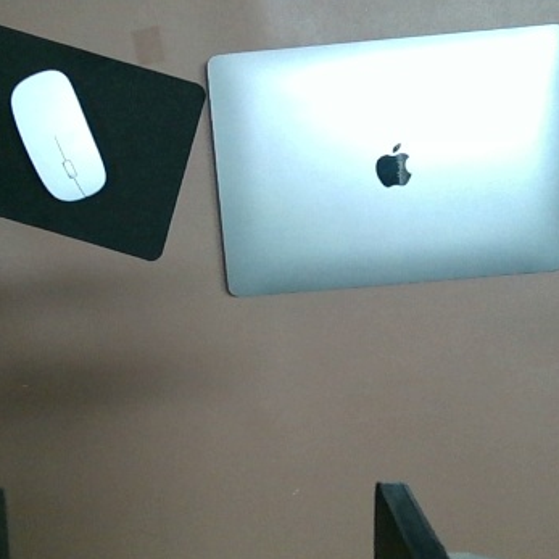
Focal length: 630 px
- Which way across the photo must the white mouse be dragged so that it reaches the silver-grey laptop? Pick right or left.
a) left b) right
- b
- Hey, can you tell me if the white mouse is narrower than 2 centimetres?
a) Yes b) No
- b
